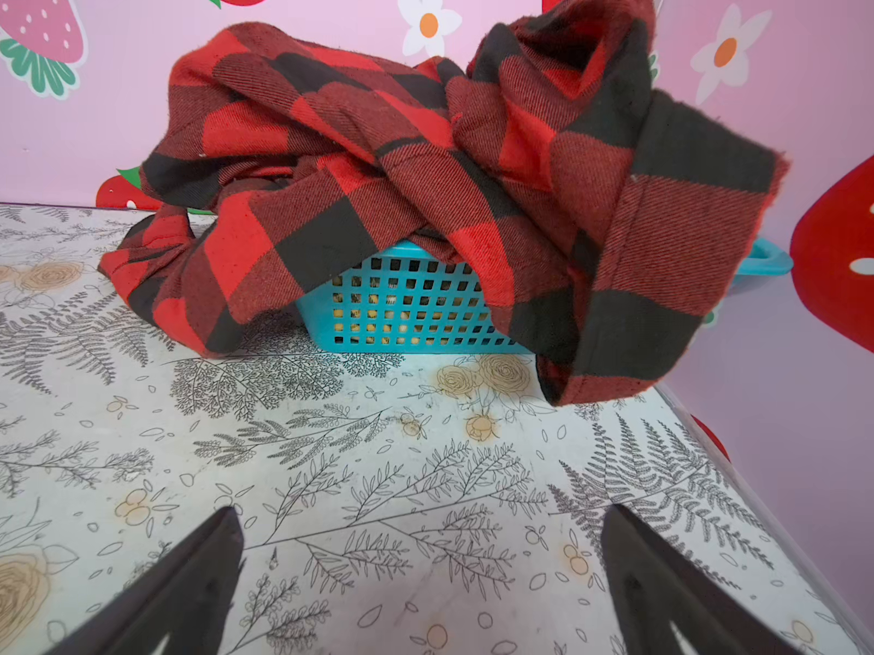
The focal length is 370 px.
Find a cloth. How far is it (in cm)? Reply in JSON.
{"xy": [597, 196], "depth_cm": 12.1}
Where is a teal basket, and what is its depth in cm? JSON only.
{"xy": [403, 303], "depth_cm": 23.2}
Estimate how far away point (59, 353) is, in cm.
24.0
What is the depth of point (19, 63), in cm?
34.7
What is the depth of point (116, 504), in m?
0.18
